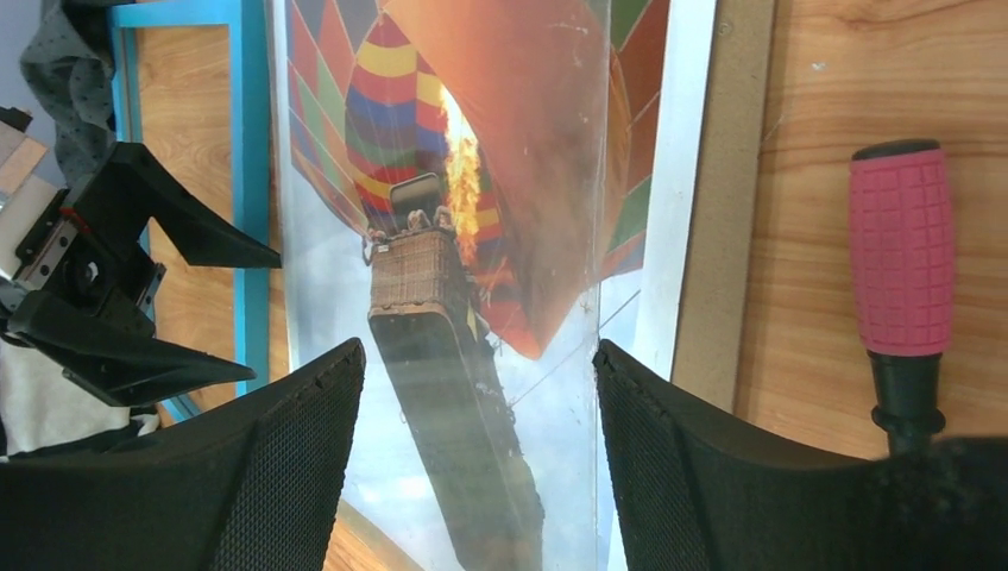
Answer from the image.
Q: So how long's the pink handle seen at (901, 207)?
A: 54 millimeters.
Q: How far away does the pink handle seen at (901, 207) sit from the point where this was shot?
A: Its depth is about 123 millimeters.
